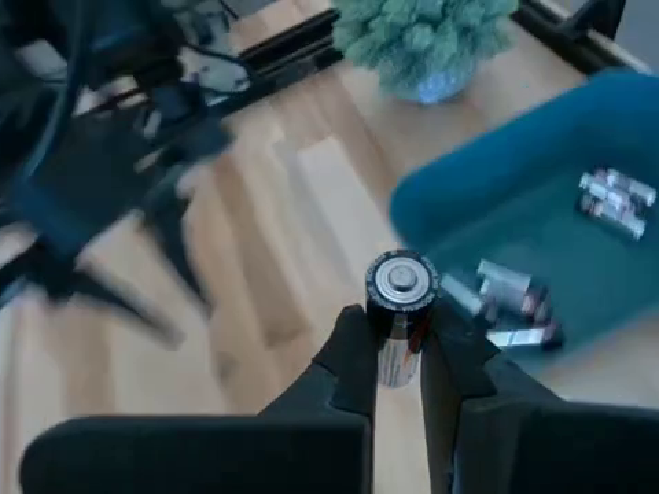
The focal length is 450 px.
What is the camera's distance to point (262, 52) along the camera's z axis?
532 mm

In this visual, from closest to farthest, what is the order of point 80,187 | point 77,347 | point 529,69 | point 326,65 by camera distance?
point 80,187, point 77,347, point 529,69, point 326,65

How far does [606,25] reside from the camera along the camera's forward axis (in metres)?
0.413

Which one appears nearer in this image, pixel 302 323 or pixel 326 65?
pixel 302 323

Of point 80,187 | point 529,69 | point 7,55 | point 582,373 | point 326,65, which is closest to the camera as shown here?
point 80,187

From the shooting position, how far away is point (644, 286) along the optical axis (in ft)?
0.959

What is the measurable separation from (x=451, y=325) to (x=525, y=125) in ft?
0.875

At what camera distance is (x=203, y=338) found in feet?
1.215

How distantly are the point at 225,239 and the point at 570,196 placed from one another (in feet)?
0.970

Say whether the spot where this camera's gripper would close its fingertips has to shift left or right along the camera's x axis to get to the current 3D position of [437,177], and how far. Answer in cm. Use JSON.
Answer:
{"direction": "right", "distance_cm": 6.2}

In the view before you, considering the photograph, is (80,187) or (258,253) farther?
(258,253)

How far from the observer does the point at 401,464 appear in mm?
279

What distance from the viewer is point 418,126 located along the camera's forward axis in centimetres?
43.1

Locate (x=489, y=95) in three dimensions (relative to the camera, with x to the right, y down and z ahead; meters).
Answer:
(0.153, -0.145, 0.428)

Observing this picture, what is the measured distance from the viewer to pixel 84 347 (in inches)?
15.67

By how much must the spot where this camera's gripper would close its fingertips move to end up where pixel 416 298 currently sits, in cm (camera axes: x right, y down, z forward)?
(0.5, -1.0, -2.0)

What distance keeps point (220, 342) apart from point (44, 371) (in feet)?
0.559

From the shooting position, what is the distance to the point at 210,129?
0.268 meters

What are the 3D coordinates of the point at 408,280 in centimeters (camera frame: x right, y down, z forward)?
(1.6, 0.7, 9.1)

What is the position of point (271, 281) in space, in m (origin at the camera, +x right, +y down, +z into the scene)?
(-0.049, 0.030, 0.382)

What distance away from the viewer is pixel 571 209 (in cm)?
33.7

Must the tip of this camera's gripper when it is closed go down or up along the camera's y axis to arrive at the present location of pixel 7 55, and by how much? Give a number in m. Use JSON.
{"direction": "up", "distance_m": 0.116}

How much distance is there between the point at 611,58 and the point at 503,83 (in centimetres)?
9.1

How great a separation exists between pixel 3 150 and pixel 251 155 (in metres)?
0.273

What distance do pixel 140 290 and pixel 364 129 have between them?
0.868 ft

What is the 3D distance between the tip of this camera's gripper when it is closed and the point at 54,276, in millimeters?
195

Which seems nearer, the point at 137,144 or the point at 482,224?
the point at 137,144
